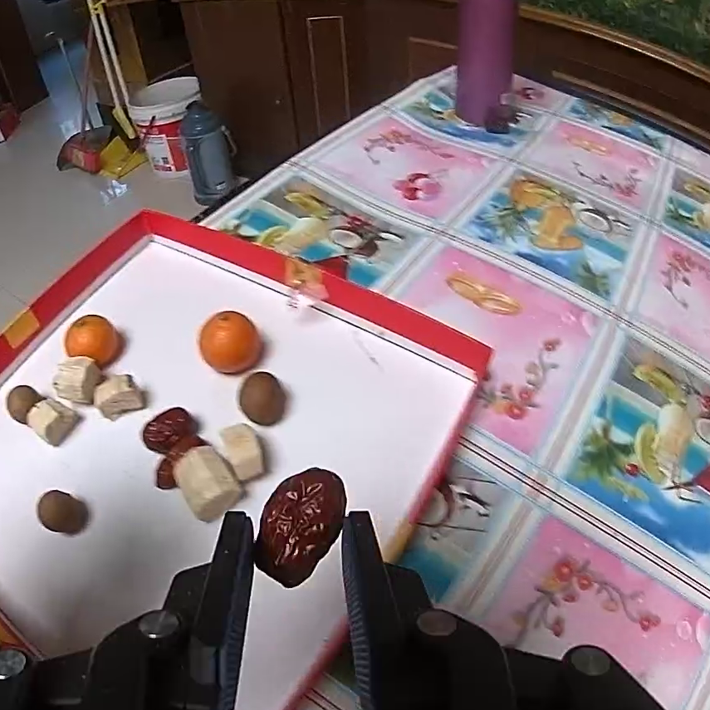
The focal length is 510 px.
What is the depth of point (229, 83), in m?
1.452
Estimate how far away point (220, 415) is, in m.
0.271
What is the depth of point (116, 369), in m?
0.293
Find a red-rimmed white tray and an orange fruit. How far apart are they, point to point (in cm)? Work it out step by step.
Red-rimmed white tray: pixel (383, 381), depth ≈ 28.1 cm
Orange fruit: pixel (230, 340), depth ≈ 26.7 cm
Gap across the image ≈ 8.5 cm
Depth gap = 28.1 - 26.7 = 1.4 cm
Distance = √(gap across the image² + depth gap²) = √(8.5² + 1.4²) = 8.6 cm
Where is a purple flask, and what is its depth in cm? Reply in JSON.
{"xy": [484, 92], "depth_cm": 43.3}
